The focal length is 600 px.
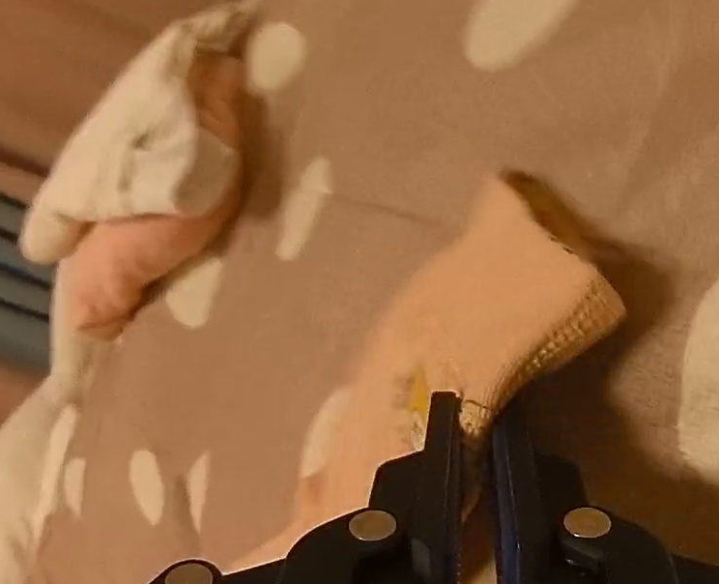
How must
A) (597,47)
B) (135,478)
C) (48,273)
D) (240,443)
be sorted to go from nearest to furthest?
(597,47) → (240,443) → (135,478) → (48,273)

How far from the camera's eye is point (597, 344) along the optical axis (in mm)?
119

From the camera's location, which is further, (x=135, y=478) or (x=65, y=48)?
(x=65, y=48)

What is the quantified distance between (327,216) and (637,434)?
0.205 meters

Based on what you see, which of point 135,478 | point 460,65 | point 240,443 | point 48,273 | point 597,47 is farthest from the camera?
point 48,273

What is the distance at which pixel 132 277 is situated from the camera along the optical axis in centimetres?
50.9

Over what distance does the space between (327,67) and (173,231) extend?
186 mm

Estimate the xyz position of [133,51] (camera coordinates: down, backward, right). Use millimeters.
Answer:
(-511, -1181, -518)

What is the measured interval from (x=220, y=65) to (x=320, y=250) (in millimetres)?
302

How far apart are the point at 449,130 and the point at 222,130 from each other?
306 millimetres

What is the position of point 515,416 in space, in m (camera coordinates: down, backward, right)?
(0.023, -0.107, 0.029)

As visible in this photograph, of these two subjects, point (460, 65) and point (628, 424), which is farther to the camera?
point (460, 65)

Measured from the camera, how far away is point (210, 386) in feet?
1.247

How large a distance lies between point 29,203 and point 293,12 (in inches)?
39.27

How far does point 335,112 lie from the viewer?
32.4 centimetres

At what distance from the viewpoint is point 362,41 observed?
328 mm

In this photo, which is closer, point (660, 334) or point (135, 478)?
point (660, 334)

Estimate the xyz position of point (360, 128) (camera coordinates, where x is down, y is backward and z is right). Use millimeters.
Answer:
(-78, -280, -1)

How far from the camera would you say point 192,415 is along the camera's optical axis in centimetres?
40.1

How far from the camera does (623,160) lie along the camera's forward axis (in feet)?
0.408

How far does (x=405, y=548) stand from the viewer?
0.262 feet

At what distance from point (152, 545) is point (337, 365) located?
31.3 cm

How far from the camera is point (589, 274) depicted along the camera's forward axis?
0.368 ft
